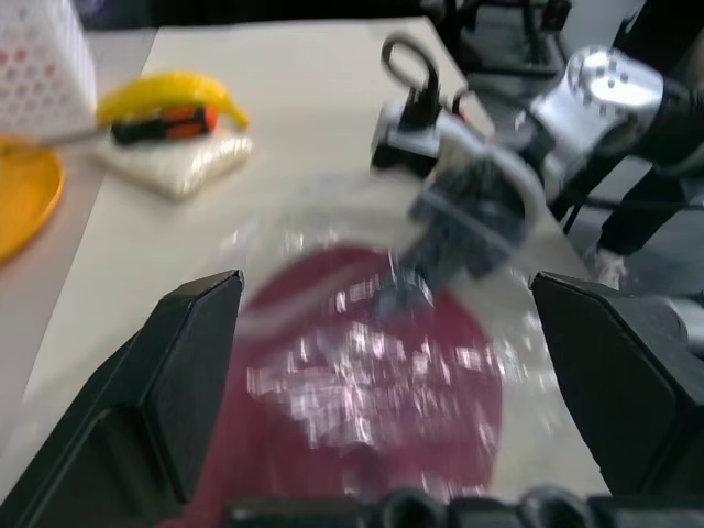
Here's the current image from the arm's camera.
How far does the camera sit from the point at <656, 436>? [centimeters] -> approximately 6 cm
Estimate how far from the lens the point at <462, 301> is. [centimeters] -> approximately 28 cm
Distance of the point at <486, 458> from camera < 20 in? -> yep
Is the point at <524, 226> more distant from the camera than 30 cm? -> nope
